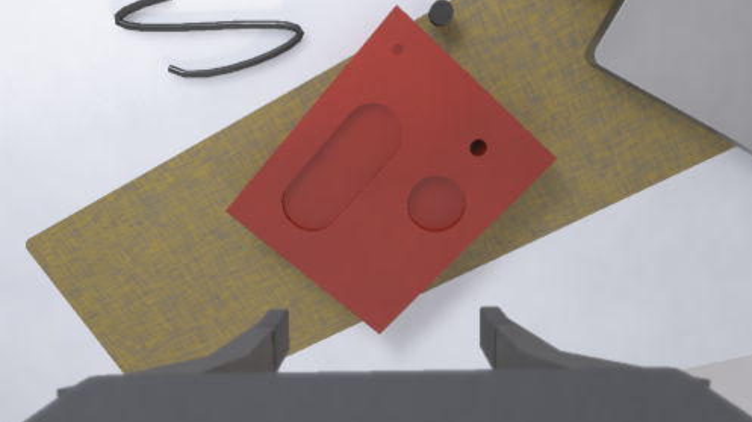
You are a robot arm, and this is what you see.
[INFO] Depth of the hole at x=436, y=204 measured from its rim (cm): 0.7
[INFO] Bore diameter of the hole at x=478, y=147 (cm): 1.3
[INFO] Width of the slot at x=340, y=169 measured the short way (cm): 4.6
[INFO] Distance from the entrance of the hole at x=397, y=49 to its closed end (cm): 0.3
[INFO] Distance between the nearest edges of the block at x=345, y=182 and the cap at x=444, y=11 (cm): 1.0
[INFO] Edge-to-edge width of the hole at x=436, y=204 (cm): 4.6
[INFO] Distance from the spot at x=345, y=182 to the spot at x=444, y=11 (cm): 14.8
